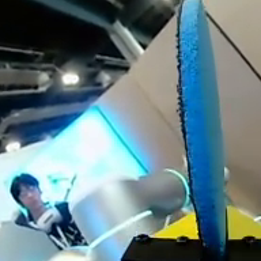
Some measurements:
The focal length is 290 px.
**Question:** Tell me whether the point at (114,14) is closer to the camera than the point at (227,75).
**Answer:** Nope.

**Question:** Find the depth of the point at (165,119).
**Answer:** ~2.1 meters.

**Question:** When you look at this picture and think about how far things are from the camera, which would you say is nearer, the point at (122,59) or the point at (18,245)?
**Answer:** The point at (18,245).

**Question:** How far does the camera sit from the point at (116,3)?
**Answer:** ~6.0 meters.

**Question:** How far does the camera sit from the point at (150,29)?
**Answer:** ~6.3 meters.

